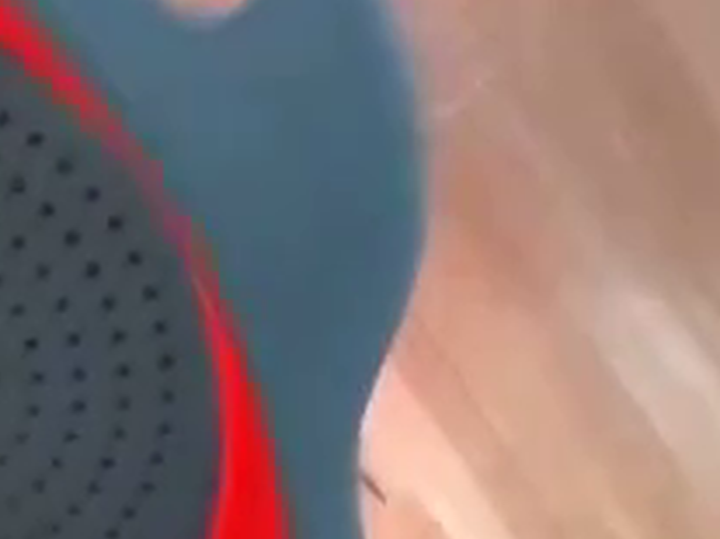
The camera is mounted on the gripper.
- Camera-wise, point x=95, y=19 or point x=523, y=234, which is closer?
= point x=95, y=19
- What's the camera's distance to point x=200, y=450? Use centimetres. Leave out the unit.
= 21.7
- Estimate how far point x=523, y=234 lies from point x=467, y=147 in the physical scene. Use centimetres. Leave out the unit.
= 1.8
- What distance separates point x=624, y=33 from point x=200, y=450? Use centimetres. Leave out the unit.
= 10.9
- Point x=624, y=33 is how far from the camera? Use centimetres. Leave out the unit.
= 18.6
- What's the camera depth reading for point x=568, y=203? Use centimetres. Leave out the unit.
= 19.5
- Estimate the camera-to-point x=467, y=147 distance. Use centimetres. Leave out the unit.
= 19.6
